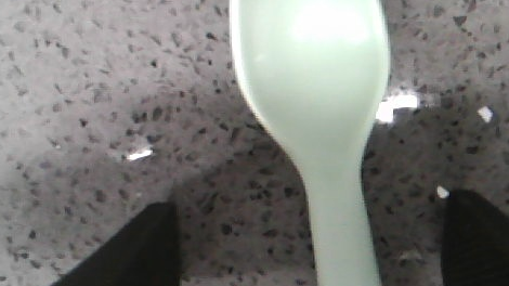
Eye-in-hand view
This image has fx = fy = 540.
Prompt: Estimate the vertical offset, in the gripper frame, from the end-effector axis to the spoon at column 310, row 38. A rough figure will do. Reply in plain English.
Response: The up/down offset of the spoon at column 310, row 38 from the tool axis, in gripper coordinates, is 0.04 metres up.

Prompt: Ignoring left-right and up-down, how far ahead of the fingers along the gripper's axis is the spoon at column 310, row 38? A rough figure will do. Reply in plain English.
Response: Measured along the approach axis, the fingertips are short of the spoon at column 310, row 38 by 0.01 metres.

